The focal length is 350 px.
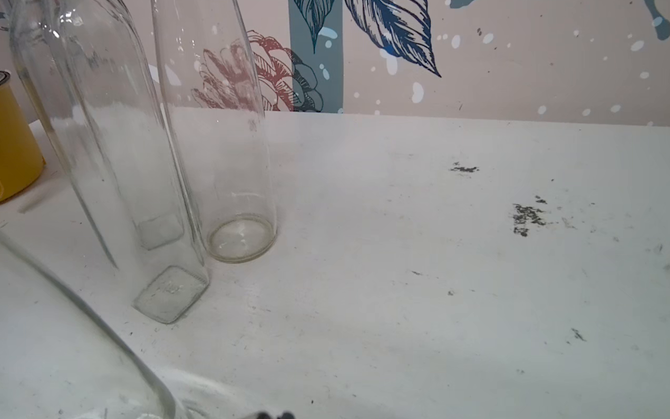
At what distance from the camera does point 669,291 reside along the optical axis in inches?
11.54

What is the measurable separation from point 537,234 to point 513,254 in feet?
0.122

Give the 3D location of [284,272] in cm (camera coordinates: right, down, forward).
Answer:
(-4.5, 5.1, 30.3)

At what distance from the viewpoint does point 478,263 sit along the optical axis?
0.314m

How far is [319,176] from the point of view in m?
0.431

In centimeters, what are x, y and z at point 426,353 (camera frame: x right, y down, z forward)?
(5.9, 8.9, 24.5)

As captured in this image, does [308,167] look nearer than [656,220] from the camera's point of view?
No

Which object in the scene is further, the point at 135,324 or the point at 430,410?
the point at 135,324

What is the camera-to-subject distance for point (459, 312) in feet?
0.896

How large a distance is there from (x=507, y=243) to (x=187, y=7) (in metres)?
0.300

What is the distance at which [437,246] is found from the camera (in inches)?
13.04

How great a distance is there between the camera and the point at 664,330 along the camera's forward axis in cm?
26.6

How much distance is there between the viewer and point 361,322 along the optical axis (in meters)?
0.263

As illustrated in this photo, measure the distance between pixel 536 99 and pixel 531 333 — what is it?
0.387m

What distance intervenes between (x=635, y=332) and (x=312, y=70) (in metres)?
0.495

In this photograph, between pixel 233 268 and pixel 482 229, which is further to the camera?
pixel 482 229

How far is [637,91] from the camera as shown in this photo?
0.521 meters

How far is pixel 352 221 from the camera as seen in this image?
1.181 ft

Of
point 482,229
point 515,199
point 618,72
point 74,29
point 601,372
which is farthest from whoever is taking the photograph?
point 618,72

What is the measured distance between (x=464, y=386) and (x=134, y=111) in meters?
0.248

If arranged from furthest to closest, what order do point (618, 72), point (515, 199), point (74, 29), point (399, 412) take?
point (618, 72) → point (515, 199) → point (399, 412) → point (74, 29)

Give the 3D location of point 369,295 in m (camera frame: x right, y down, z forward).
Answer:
(0.025, 0.063, 0.283)

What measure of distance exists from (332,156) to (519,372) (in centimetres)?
30.4
